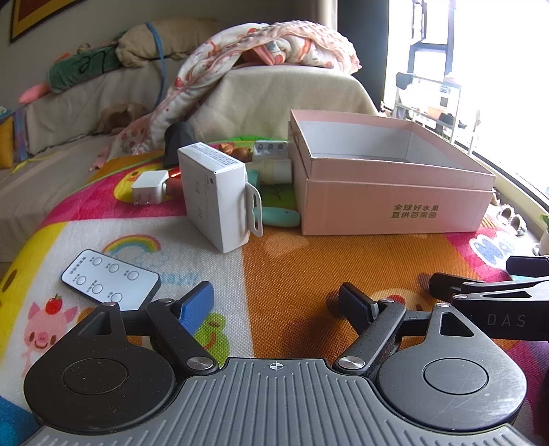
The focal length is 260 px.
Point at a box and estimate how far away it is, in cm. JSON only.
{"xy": [220, 197], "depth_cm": 16.6}
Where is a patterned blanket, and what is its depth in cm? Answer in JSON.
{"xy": [275, 307], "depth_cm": 15.7}
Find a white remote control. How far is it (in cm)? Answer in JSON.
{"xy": [98, 276], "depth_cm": 15.6}
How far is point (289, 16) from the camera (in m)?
0.788
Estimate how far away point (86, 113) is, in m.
0.829
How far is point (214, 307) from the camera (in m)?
0.155
